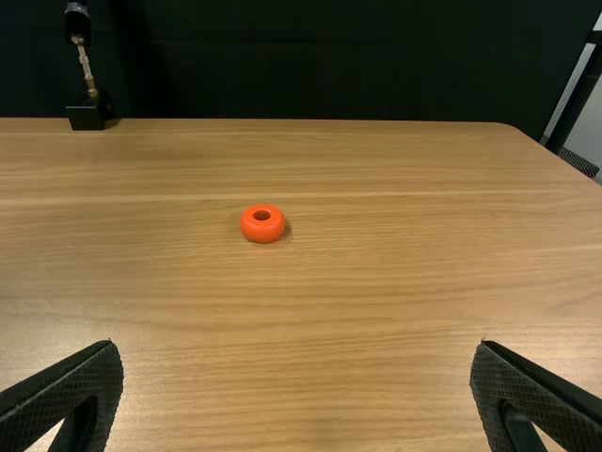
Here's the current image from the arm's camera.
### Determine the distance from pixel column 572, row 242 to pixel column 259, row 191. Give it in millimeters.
341 millimeters.

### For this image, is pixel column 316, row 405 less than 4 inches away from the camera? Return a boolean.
False

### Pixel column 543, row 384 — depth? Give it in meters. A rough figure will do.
0.07 meters.

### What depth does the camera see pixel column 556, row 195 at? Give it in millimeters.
456 millimeters.

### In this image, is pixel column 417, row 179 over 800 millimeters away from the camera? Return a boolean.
False

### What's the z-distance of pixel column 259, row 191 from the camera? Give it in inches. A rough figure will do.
17 inches.

